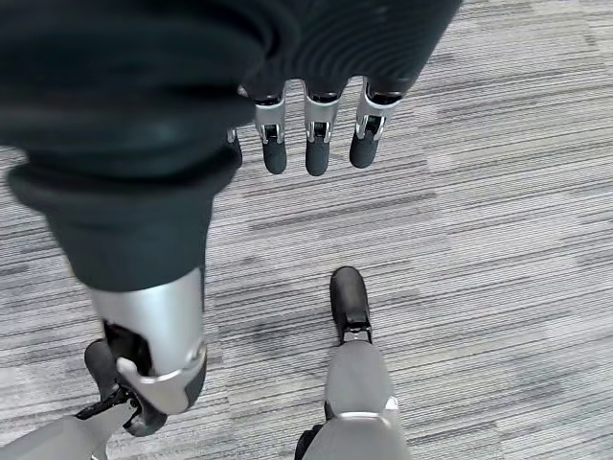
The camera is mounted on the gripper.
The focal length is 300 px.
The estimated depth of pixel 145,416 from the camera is 46.8 cm.
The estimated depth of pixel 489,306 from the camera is 57.5 cm.
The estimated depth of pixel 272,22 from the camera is 5.0 cm.
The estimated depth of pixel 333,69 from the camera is 6.8 cm.
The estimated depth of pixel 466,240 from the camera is 58.5 cm.
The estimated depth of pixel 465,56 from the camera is 63.4 cm.
